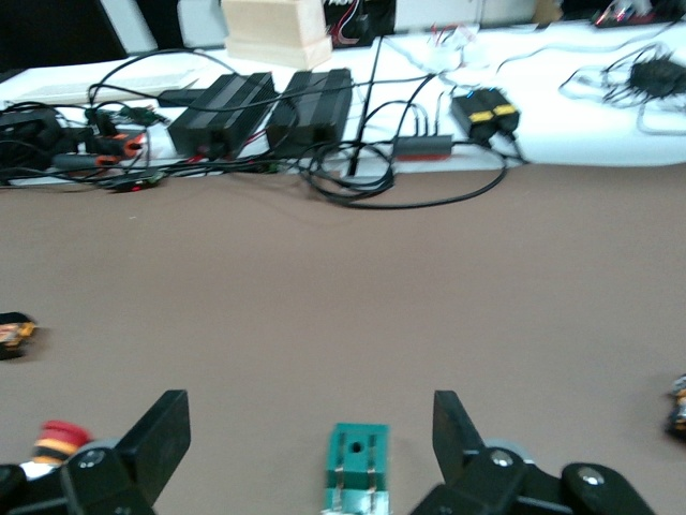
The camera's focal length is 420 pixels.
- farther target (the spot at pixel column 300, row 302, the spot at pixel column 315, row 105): The spot at pixel column 315, row 105
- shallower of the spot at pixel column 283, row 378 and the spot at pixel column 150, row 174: The spot at pixel column 283, row 378
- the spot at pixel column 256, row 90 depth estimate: 78.0 centimeters
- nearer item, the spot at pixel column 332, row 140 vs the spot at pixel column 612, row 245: The spot at pixel column 612, row 245
